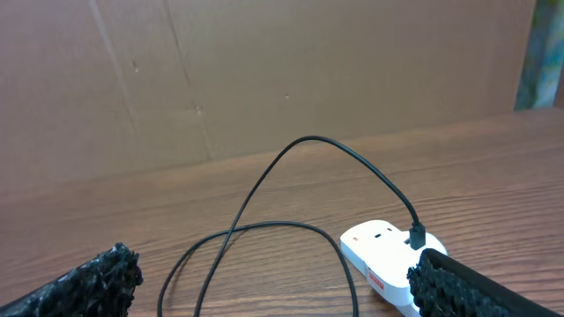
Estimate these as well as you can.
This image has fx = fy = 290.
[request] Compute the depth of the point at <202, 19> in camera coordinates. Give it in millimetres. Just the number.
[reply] 537
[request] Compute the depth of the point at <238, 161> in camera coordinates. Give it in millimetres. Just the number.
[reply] 617
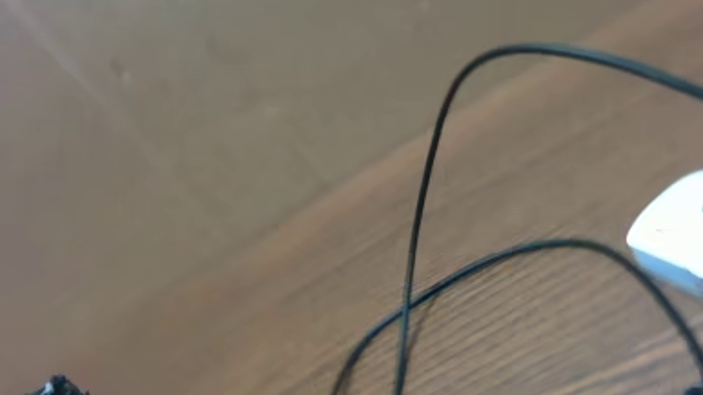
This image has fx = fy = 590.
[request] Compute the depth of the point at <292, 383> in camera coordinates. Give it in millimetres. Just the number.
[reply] 431
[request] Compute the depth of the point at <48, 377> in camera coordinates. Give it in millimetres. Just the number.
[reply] 768
